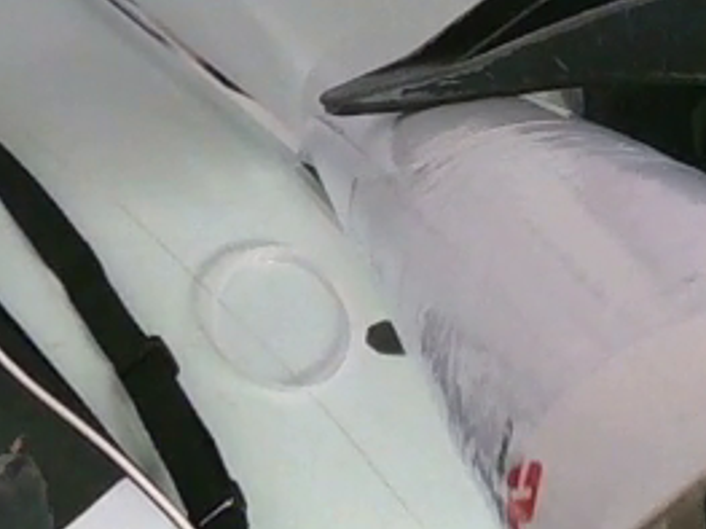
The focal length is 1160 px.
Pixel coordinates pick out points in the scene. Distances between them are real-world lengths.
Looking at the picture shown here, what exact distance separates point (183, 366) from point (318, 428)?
2.38 inches

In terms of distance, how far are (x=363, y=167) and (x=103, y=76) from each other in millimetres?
258

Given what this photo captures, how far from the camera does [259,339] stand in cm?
48.2

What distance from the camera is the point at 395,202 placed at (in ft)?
0.83

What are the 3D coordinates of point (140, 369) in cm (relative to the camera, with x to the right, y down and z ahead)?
(-8.2, 4.1, 44.9)

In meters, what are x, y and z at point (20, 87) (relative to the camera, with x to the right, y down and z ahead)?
(-0.140, -0.074, 0.496)

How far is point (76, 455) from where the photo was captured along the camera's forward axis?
16.09 inches

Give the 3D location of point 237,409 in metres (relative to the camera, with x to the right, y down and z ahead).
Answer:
(-0.046, 0.059, 0.464)

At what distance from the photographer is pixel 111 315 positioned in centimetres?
45.5

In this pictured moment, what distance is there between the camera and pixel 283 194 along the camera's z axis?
519 mm

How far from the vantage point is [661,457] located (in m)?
0.11

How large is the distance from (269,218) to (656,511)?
16.30 inches

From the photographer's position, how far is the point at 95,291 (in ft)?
1.50

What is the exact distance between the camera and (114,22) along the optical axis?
530 mm

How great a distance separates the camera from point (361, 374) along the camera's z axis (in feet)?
1.62
